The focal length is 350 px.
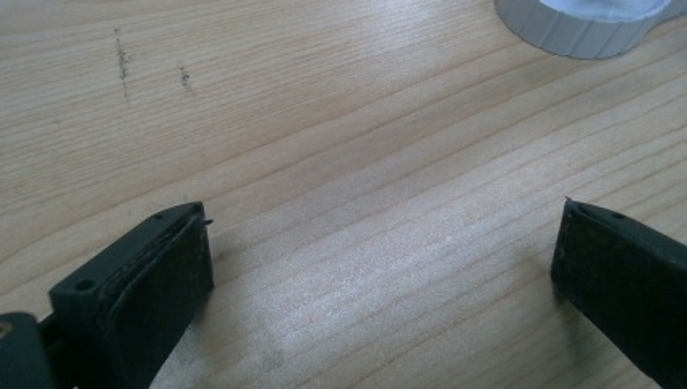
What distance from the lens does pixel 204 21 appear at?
5.62 inches

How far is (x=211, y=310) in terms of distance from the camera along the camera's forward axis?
92 mm

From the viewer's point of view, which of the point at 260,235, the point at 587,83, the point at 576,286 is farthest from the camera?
the point at 587,83

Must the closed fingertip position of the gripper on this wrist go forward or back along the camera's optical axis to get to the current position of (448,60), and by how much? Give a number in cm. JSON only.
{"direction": "forward", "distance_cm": 1.8}

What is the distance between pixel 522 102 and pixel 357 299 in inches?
3.50

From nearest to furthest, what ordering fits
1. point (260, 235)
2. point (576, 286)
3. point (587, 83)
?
1. point (576, 286)
2. point (260, 235)
3. point (587, 83)

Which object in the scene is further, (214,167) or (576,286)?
(214,167)

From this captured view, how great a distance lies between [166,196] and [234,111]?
37mm

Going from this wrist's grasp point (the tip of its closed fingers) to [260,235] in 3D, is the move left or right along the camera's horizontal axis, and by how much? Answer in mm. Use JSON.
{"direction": "left", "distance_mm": 34}

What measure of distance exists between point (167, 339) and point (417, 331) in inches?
2.28

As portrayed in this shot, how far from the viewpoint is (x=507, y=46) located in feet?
0.443

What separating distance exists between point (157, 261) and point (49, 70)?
11.6 cm

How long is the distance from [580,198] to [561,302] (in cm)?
3.4

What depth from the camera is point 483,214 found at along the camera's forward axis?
10.4 cm

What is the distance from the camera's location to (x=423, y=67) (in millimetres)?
130

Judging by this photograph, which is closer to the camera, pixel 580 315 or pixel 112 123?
pixel 580 315

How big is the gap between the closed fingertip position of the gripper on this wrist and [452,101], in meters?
0.050

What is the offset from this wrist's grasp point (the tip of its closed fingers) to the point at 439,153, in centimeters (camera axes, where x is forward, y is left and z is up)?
(0.0, -2.1, 2.1)

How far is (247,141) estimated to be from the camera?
0.382 ft

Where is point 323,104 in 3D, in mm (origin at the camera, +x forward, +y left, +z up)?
(123, 7, 32)

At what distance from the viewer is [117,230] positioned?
10.3cm

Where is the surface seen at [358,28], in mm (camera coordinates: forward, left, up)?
(140, -6, 67)

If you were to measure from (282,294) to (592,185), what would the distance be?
0.098m

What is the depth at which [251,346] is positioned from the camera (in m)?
0.089

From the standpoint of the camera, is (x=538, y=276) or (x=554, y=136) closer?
(x=538, y=276)

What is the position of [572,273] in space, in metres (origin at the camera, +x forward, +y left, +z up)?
(0.078, -0.051, -0.018)

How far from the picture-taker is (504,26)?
14.0 centimetres
